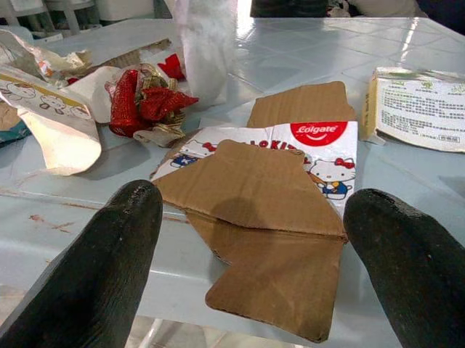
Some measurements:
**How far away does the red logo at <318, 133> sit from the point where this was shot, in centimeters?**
About 18.4 centimeters.

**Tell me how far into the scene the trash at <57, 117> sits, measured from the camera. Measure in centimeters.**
About 18.0 centimeters.

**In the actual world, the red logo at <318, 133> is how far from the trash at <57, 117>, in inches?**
About 6.3 inches.

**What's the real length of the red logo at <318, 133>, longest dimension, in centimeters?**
About 3.0 centimeters.

